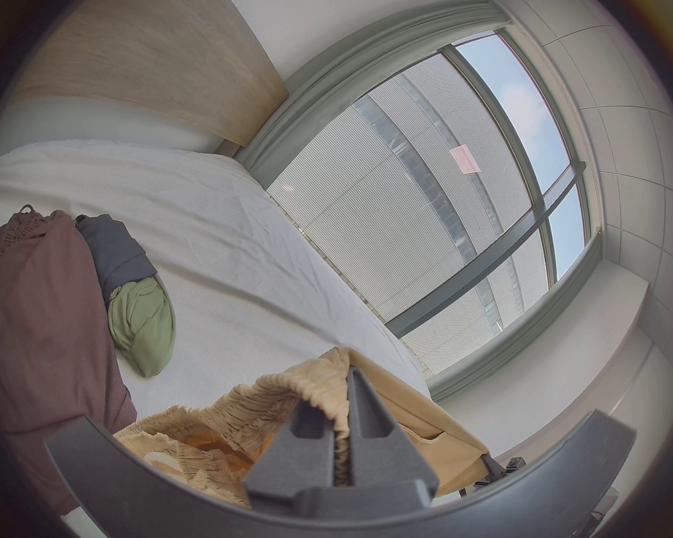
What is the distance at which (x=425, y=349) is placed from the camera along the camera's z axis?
4.569ft

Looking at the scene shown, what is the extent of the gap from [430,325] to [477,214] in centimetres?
91.0

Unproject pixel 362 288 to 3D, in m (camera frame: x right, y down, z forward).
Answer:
(0.190, 0.144, 1.315)

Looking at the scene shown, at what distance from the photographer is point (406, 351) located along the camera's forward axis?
1.252m

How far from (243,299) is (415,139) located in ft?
4.164

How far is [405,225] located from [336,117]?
30.77 inches

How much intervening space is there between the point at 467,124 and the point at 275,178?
1333 mm

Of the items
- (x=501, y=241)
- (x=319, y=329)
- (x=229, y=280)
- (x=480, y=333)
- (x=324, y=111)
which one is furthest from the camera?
(x=480, y=333)

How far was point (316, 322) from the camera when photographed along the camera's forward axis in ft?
1.892

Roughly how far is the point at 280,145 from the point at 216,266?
81.1 centimetres

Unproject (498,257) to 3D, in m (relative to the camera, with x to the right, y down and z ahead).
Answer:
(1.182, -0.086, 1.068)

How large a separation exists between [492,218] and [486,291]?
57.2 cm

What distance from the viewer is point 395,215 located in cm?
113.1

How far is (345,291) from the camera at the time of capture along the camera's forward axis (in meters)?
1.036

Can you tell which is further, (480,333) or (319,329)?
(480,333)

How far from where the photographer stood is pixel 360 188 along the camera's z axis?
1.078 metres

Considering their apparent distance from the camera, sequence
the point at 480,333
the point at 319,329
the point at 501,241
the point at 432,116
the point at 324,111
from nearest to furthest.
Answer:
the point at 319,329
the point at 324,111
the point at 432,116
the point at 501,241
the point at 480,333

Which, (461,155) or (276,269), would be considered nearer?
(276,269)

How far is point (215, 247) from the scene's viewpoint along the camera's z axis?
406 millimetres

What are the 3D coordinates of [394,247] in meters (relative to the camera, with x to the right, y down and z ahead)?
(0.394, -0.142, 1.208)

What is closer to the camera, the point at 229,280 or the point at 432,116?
the point at 229,280

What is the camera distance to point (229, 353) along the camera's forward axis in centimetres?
28.1

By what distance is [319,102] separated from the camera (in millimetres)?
746
